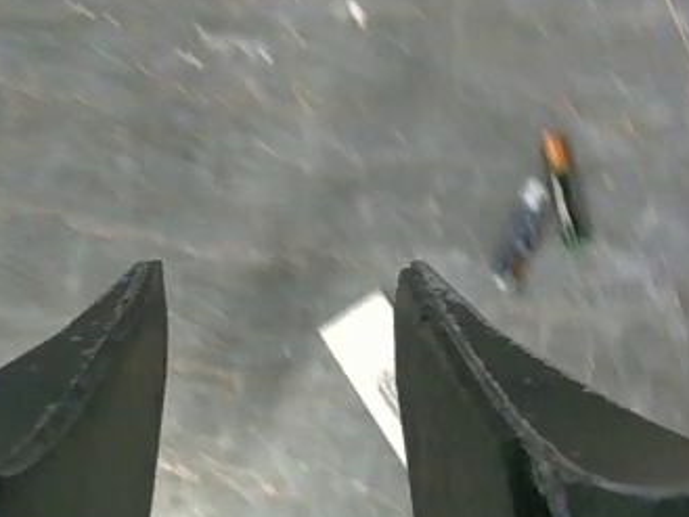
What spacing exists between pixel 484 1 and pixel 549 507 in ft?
1.080

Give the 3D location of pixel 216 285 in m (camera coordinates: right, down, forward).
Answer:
(-0.052, 0.010, 0.366)

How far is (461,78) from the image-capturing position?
36.1cm

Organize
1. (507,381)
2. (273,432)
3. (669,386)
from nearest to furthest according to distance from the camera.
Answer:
(507,381), (669,386), (273,432)

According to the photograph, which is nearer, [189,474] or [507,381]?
[507,381]

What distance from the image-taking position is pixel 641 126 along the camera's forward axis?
345 millimetres

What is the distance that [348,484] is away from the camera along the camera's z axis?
34.5cm

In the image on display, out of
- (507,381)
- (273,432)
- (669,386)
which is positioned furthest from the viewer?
(273,432)

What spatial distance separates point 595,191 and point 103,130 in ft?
0.674

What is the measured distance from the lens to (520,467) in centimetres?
7.1

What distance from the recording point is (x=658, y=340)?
1.093ft

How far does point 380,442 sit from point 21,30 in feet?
0.796

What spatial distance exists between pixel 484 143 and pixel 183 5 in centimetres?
14.6

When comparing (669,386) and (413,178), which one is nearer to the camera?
(669,386)

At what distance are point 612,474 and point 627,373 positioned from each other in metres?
0.277

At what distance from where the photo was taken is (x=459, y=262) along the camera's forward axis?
13.78 inches

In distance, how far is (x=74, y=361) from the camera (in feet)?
0.326

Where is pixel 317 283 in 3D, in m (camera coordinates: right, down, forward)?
(-0.011, 0.009, 0.358)

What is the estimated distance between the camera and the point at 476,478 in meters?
0.081

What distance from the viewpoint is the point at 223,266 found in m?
0.367

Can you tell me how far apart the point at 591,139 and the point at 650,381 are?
0.091 m

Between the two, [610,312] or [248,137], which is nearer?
[610,312]

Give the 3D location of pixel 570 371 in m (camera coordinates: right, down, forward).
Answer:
(0.081, 0.040, 0.337)
